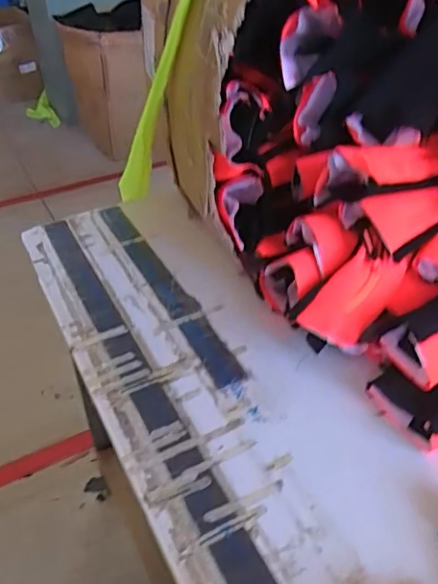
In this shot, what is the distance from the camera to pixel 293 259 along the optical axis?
64.0cm

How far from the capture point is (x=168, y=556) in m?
0.49

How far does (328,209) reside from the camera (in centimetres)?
66.6

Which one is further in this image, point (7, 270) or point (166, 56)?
point (7, 270)

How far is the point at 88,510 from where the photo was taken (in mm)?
1308

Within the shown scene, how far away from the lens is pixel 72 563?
1.23m

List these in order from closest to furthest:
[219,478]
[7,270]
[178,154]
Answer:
[219,478]
[178,154]
[7,270]

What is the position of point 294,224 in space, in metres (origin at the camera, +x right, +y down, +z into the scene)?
(0.091, -0.082, 0.660)

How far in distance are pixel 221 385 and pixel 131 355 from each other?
0.12m

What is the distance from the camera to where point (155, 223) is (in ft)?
2.96

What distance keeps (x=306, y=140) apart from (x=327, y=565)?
1.551 ft

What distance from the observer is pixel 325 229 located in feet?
2.11

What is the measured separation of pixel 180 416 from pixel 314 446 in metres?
0.15

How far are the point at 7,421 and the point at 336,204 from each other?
1302 millimetres

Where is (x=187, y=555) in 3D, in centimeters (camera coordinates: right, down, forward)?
(-2.8, 23.3, 48.8)

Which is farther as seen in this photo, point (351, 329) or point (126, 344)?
point (126, 344)

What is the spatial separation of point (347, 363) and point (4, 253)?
5.788ft

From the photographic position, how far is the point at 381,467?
0.55 meters

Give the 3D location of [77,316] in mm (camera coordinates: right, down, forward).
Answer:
(-189, 33, 732)

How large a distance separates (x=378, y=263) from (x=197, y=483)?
0.30 meters

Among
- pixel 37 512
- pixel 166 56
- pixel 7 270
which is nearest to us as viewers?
pixel 166 56

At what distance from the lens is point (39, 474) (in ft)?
4.45

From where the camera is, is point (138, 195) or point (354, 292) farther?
point (138, 195)
